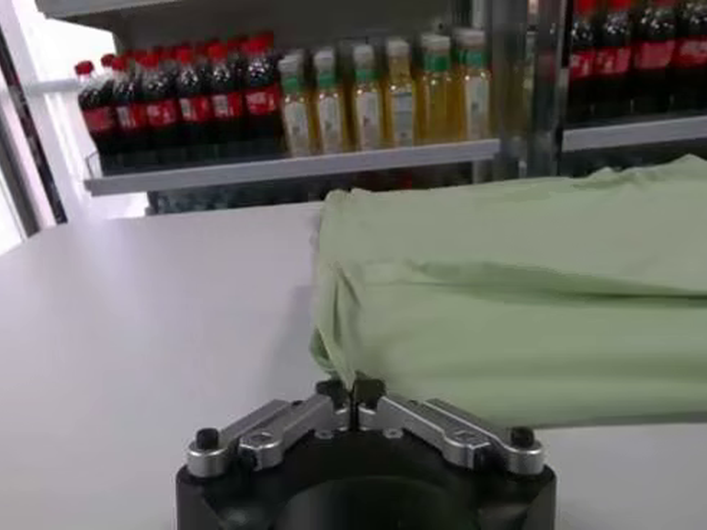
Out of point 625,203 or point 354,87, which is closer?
point 625,203

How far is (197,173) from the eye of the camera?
0.999 m

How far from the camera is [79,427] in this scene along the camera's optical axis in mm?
222

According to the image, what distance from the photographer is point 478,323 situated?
0.278 metres

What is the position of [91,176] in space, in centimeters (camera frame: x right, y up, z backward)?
(-59.0, 19.9, -102.8)

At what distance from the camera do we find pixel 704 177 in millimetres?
450

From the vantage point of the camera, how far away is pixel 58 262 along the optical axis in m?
0.404

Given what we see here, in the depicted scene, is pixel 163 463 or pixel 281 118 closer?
pixel 163 463

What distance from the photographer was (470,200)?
0.446 metres

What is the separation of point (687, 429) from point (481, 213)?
0.248 metres

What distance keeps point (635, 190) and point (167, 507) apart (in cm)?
44.3

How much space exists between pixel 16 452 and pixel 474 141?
93.0 centimetres

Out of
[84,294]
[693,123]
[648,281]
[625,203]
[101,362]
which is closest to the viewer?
[101,362]

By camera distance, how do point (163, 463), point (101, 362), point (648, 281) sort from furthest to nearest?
1. point (648, 281)
2. point (101, 362)
3. point (163, 463)

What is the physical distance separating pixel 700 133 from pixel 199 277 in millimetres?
1032

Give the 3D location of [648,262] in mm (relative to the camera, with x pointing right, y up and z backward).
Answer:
(194, 1, -326)

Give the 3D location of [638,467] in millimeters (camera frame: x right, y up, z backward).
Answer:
(109, -78, -188)

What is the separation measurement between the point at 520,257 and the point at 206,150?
829 mm

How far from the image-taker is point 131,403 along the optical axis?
234 millimetres

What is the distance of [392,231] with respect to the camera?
1.313 feet

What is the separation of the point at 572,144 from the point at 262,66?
2.084 feet

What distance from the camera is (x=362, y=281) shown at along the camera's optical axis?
0.327 m

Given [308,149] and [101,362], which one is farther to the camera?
[308,149]
